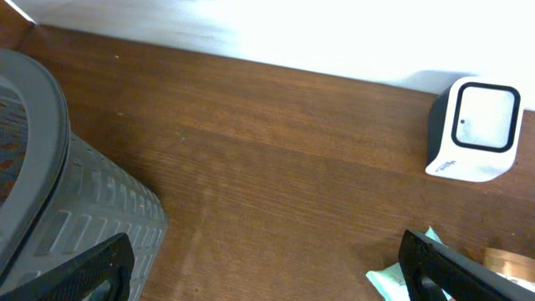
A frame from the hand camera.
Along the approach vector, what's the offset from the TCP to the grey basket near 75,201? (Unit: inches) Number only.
3.1

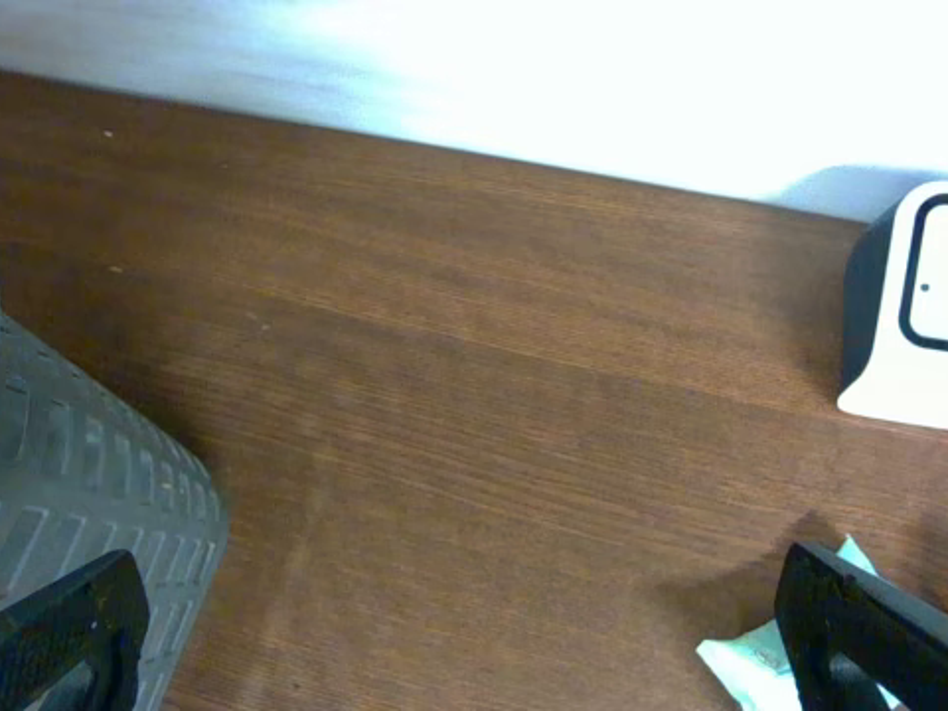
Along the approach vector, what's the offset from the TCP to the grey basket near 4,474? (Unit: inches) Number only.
3.0

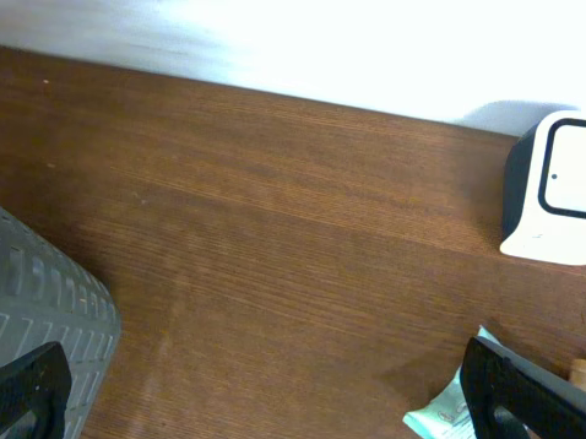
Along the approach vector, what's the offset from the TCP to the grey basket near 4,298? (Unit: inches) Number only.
3.6

